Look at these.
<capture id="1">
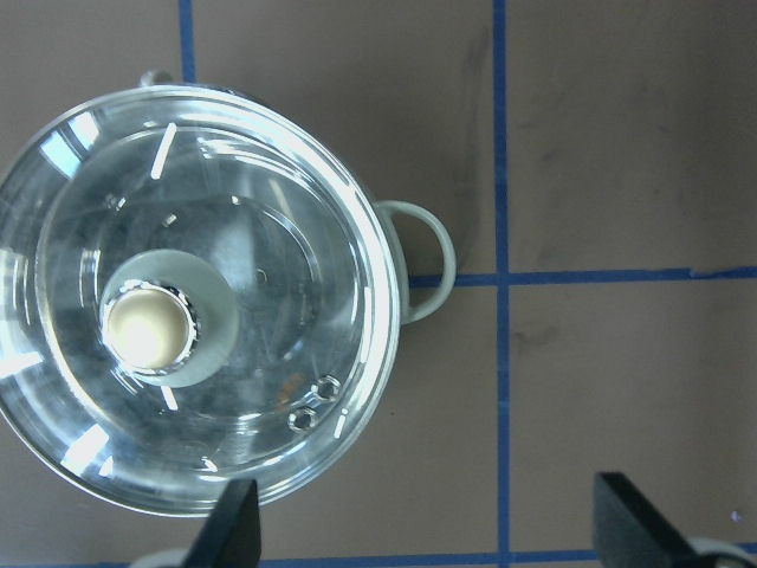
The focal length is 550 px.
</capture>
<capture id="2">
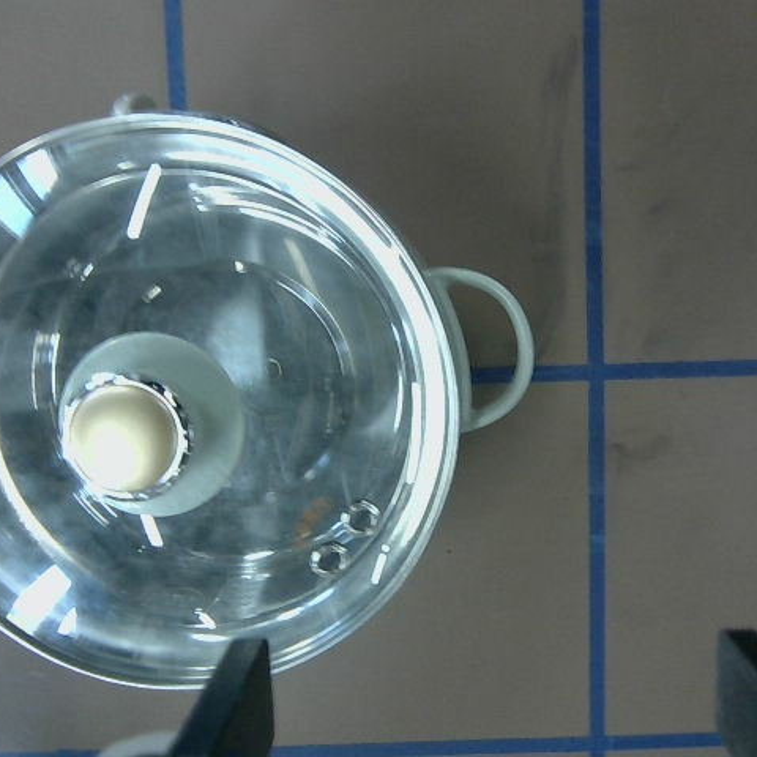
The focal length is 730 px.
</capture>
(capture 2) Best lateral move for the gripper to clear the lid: right.
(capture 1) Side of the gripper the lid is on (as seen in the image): left
